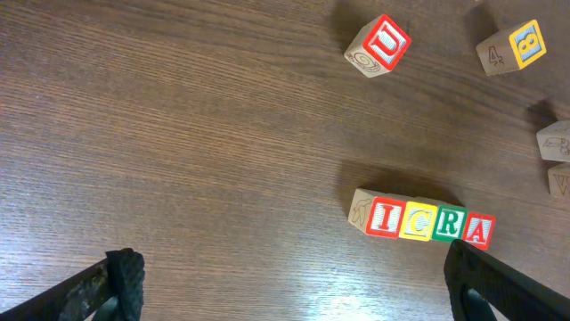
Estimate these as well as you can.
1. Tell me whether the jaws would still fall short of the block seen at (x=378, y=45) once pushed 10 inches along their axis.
No.
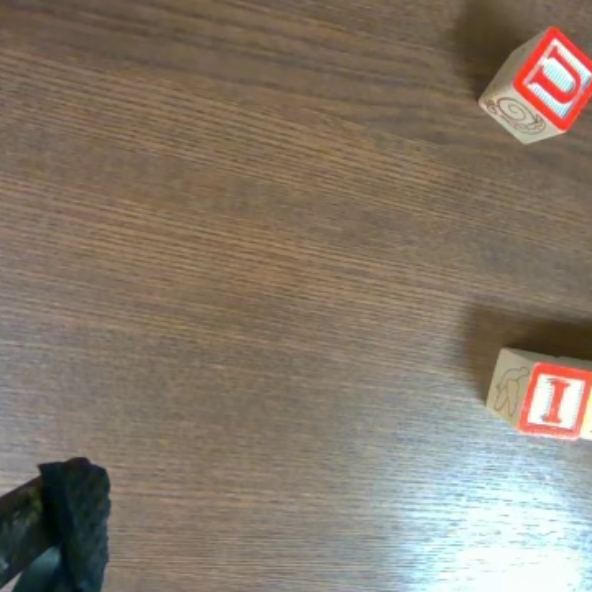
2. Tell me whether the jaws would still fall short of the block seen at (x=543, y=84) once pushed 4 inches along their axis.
Yes.
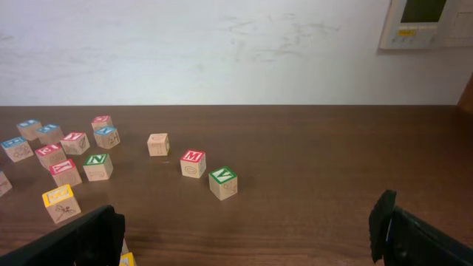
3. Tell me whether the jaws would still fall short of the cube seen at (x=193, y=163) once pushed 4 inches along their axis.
Yes.
